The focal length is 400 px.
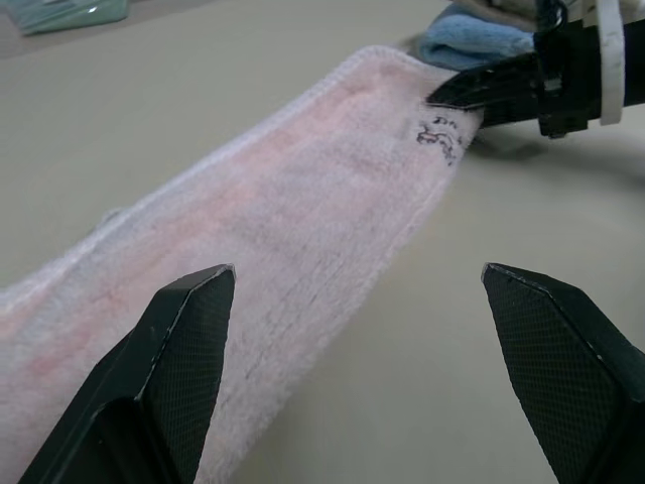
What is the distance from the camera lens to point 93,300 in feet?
0.52

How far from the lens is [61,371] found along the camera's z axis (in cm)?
13.9

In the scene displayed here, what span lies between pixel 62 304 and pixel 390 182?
16.9cm

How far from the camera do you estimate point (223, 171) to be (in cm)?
22.1

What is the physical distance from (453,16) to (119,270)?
383mm

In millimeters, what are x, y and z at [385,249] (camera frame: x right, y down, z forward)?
(31, 3, 198)

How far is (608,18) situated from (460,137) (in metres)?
0.10

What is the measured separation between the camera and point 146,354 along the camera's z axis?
2.42 inches

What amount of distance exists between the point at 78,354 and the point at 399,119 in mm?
226

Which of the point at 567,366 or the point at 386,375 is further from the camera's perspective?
the point at 386,375

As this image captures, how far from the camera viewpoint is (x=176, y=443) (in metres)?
0.07

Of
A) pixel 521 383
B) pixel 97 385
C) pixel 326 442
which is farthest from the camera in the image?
pixel 326 442

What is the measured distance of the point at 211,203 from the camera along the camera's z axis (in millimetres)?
207

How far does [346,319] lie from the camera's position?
16.9cm

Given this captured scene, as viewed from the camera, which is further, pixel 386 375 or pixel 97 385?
pixel 386 375

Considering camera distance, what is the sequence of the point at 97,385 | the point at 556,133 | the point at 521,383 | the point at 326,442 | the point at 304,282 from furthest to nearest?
the point at 556,133, the point at 304,282, the point at 326,442, the point at 521,383, the point at 97,385

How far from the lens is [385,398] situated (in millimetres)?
146

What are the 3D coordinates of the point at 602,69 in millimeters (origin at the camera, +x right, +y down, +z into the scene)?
(157, -99, 221)

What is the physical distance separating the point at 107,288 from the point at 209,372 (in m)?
0.10

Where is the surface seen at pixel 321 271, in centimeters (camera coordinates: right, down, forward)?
(0.0, 1.3, 18.3)

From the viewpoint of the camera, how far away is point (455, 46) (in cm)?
37.9

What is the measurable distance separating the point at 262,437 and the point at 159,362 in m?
0.09

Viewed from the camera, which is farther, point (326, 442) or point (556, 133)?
point (556, 133)
